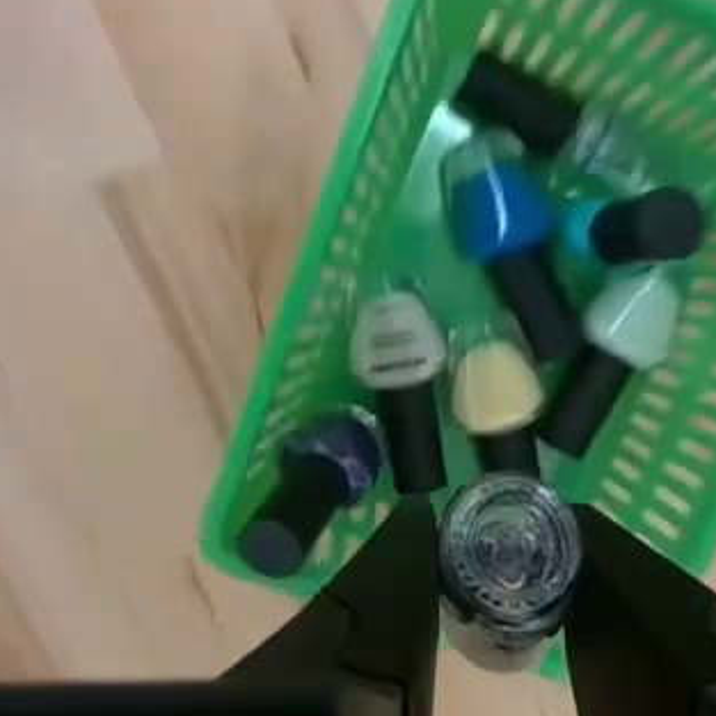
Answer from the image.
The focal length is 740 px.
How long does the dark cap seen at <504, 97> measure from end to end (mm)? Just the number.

31

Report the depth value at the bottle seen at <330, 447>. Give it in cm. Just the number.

18.8

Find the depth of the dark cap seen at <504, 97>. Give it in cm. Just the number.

19.1

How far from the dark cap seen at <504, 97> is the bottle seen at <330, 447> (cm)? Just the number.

10.0

